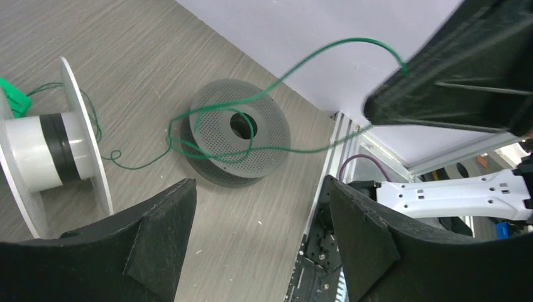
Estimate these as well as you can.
How much do the fingers need to go left or right to get in line with the grey spool at (220,136)?
(A) right: 7.5cm
(B) left: 7.5cm
Answer:
B
How far to go forward till I'm level with the grey spool at (220,136)?
(A) 7.4cm
(B) 23.5cm
(C) 10.8cm
(D) 16.0cm
Answer:
B
